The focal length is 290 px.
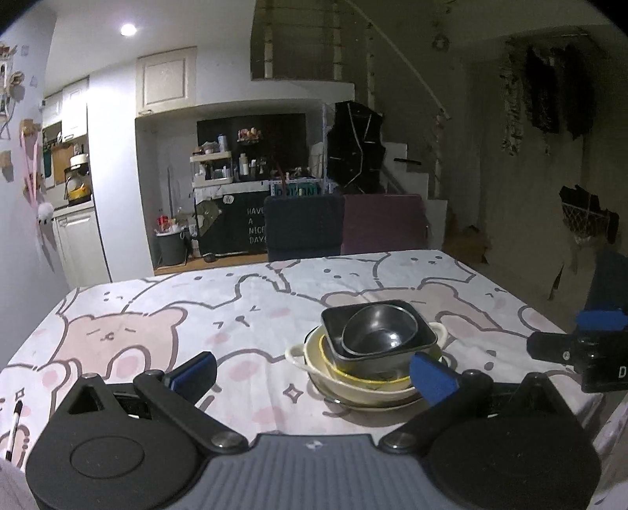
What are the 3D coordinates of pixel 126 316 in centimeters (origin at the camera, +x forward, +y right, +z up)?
(57.2, -42.6, -6.8)

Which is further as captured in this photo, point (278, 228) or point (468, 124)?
point (468, 124)

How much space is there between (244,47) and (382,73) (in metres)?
1.13

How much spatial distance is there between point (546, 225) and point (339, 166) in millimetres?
1954

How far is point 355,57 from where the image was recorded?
1.82 meters

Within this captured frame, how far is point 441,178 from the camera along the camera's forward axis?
245.5cm

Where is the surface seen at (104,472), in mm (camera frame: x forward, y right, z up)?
(40, -43, -38)

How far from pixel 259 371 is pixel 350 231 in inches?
70.68

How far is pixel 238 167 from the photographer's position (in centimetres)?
217.3

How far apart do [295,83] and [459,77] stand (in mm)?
1901

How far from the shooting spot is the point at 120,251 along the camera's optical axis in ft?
6.72

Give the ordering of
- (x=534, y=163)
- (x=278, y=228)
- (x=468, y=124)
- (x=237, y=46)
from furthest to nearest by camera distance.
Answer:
(x=468, y=124) → (x=534, y=163) → (x=237, y=46) → (x=278, y=228)

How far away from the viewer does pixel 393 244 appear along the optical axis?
230.1 cm

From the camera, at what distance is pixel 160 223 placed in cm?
219.2

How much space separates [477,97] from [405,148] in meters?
1.45

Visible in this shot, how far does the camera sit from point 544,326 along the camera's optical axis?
485 mm

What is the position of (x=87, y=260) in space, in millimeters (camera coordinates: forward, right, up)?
(2012, -1971, 233)

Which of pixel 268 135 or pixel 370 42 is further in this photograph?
pixel 268 135

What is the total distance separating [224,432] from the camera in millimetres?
63

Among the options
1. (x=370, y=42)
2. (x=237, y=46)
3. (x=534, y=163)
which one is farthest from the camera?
(x=534, y=163)

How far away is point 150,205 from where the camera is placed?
6.923ft

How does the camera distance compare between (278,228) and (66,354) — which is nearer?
(66,354)

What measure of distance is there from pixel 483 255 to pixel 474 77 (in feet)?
6.89
